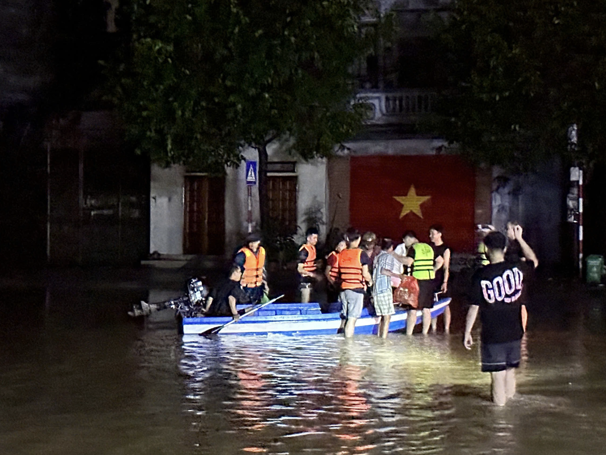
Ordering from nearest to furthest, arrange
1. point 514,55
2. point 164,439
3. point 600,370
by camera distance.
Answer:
point 164,439 < point 600,370 < point 514,55

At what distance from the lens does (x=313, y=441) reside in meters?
8.17

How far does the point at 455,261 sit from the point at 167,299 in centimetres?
918

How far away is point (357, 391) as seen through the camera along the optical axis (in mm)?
10201

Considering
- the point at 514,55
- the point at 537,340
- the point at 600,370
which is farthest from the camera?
the point at 514,55

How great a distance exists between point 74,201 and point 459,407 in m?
21.5

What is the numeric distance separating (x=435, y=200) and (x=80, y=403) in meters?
19.3

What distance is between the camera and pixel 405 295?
548 inches

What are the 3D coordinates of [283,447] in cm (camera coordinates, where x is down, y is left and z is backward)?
(170, 15, -799)

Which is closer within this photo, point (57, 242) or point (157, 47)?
point (157, 47)

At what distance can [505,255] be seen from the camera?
9.53 meters

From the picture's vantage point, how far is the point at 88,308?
61.8 ft

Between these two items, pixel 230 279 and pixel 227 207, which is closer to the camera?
pixel 230 279

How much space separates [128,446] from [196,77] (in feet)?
55.0

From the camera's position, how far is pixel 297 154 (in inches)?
1104

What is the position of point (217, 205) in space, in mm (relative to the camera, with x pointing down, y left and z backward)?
(-626, 2429, -29117)

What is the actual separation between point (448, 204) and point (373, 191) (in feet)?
6.80

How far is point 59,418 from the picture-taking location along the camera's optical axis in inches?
356

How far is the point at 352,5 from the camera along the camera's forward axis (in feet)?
79.1

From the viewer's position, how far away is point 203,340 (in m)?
13.9

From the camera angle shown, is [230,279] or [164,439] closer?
[164,439]

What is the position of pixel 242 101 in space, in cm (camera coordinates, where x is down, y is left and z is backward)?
(-286, 137, -2347)

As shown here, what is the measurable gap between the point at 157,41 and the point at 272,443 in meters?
16.7
